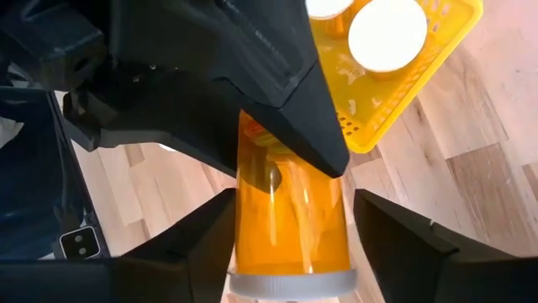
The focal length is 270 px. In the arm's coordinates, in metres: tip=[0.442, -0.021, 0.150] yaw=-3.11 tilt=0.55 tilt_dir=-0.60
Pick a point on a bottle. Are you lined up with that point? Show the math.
Bottle: at (292, 252)
Spot straight below the gripper: (300, 197)
Error right in the picture ~ 0.007 m, ignoring height (the point only appears left of the landing spot because of the viewpoint)
Error up in the picture ~ -0.012 m
Picture right, in the arm's axes = (cos(yaw), sin(yaw)) = (cos(-3.11), sin(-3.11)) = (-1.000, -0.032)
Picture up, in the arm's axes = (-sin(yaw), cos(yaw)) = (0.032, -1.000)
Move = error right * picture right + error up * picture up = 0.007 * (-1.000, -0.032) + (-0.012) * (0.032, -1.000) = (-0.007, 0.012) m
Goal = tip + move = (0.442, -0.021) + (-0.007, 0.012) = (0.435, -0.009) m
Distance to move = sqrt((-0.007)**2 + 0.012**2) = 0.014 m
Lined up (within 0.02 m)? 0.014 < 0.02, so yes
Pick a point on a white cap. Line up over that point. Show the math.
White cap: at (308, 286)
Spot straight below the gripper: (300, 197)
Error right in the picture ~ 0.013 m
Error up in the picture ~ -0.020 m
Picture right, in the arm's axes = (cos(yaw), sin(yaw)) = (cos(-3.11), sin(-3.11)) = (-1.000, -0.032)
Picture up, in the arm's axes = (-sin(yaw), cos(yaw)) = (0.032, -1.000)
Move = error right * picture right + error up * picture up = 0.013 * (-1.000, -0.032) + (-0.020) * (0.032, -1.000) = (-0.014, 0.020) m
Goal = tip + move = (0.442, -0.021) + (-0.014, 0.020) = (0.428, -0.001) m
Distance to move = sqrt((-0.014)**2 + 0.020**2) = 0.024 m
Lined up already (within 0.02 m)? 0.024 >= 0.02, so no
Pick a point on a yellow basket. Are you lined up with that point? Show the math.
Yellow basket: at (371, 99)
Spot straight below the gripper: (300, 197)
Error right in the picture ~ 0.009 m
Error up in the picture ~ 0.057 m
Picture right, in the arm's axes = (cos(yaw), sin(yaw)) = (cos(-3.11), sin(-3.11)) = (-1.000, -0.032)
Picture up, in the arm's axes = (-sin(yaw), cos(yaw)) = (0.032, -1.000)
Move = error right * picture right + error up * picture up = 0.009 * (-1.000, -0.032) + 0.057 * (0.032, -1.000) = (-0.007, -0.057) m
Goal = tip + move = (0.442, -0.021) + (-0.007, -0.057) = (0.435, -0.078) m
Distance to move = sqrt((-0.007)**2 + (-0.057)**2) = 0.057 m
Lined up (within 0.02 m)? 0.057 >= 0.02, so no
